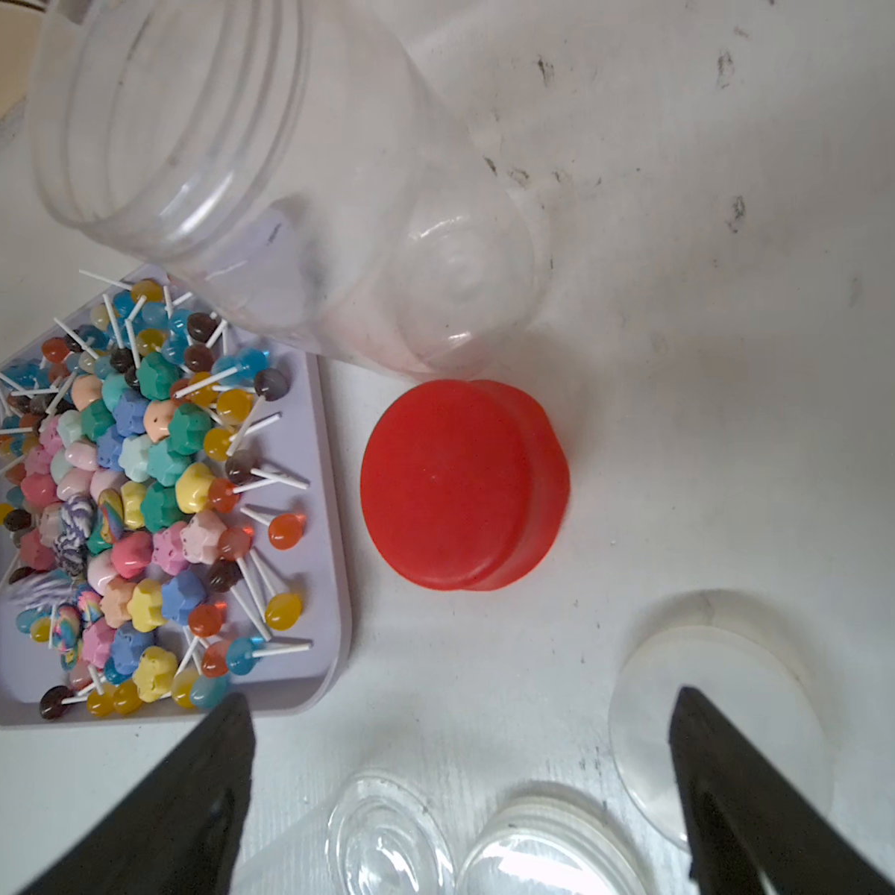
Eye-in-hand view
Input: Calling sorted(objects, key=lambda o: o.y) on pixel coordinates with y pointing down, which is first, the red lid located at (464, 461) or the translucent round lid located at (549, 849)?
Output: The red lid.
Input: If air were blown at the lilac tray located at (290, 682) from the photo's middle outward, which way would the lilac tray located at (290, 682) be pushed, right or left?
Output: Left.
Input: Which side of the image has the lilac tray located at (290, 682) in it, right or left?
Output: Left.
